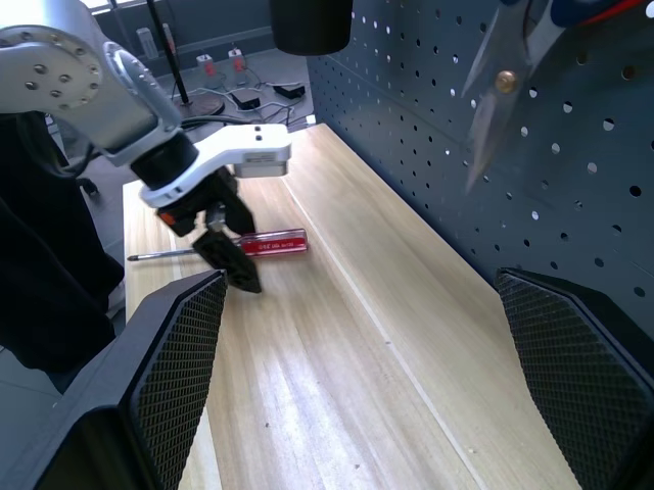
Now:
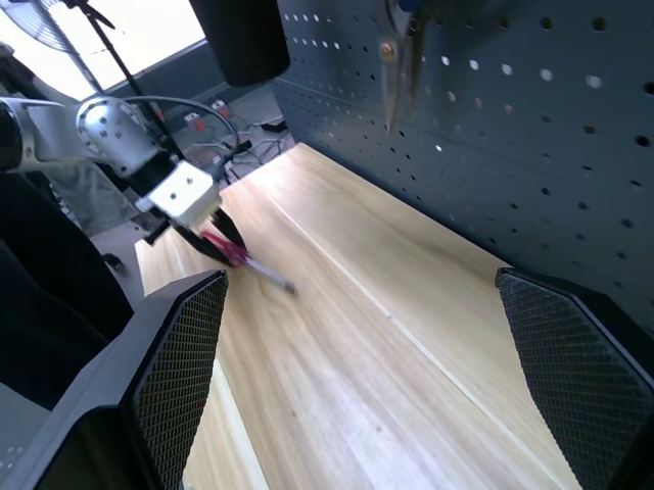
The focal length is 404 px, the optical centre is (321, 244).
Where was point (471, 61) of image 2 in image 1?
[565, 104]
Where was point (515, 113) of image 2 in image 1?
[598, 174]
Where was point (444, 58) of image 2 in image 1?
[532, 90]
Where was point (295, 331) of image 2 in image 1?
[284, 332]
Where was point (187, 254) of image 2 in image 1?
hidden
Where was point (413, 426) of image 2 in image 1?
[394, 472]
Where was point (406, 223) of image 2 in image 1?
[422, 242]
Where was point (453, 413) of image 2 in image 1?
[439, 469]
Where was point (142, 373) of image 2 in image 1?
on the gripper
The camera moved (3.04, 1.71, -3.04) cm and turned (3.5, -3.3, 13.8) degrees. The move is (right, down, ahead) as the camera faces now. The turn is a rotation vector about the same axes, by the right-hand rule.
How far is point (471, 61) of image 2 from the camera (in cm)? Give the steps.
Match in image 1: (565, 104)
Lens distortion: small
Without the rotation = (565, 104) rotated by (-3.5, 3.3, -13.8) degrees = (553, 70)
Shift in x = 553 - 471 = 82 px
Pixels from centre = 553 - 321 = 232 px
Depth = (focal length · move right - pixels from centre · move ahead) / shift = (404 · 3.04 - 232 · (-3.04)) / 82 = (1228.16 - (-705.28)) / 82 = 1933.44 / 82 = 23.6 cm
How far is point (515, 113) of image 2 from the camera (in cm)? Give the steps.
Match in image 1: (598, 174)
Lens distortion: small
Without the rotation = (598, 174) rotated by (-3.5, 3.3, -13.8) degrees = (606, 128)
Shift in x = 606 - 515 = 91 px
Pixels from centre = 606 - 321 = 285 px
Depth = (focal length · move right - pixels from centre · move ahead) / shift = (404 · 3.04 - 285 · (-3.04)) / 91 = (1228.16 - (-866.4)) / 91 = 2094.56 / 91 = 23.0 cm
